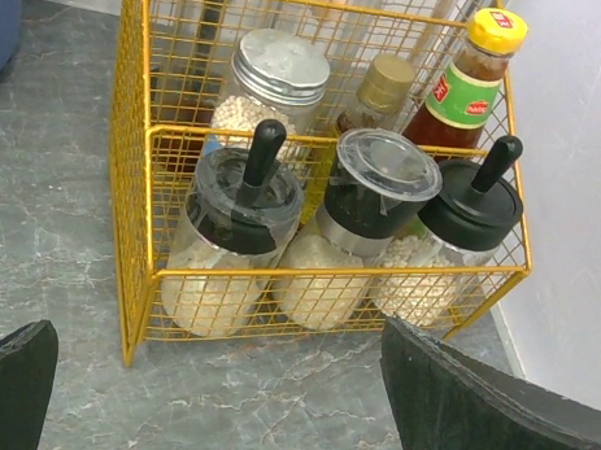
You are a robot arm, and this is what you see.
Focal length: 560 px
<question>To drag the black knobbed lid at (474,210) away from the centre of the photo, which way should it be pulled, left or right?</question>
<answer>right</answer>
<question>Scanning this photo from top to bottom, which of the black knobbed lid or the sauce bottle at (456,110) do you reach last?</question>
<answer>the black knobbed lid</answer>
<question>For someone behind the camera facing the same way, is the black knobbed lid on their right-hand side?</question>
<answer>yes</answer>
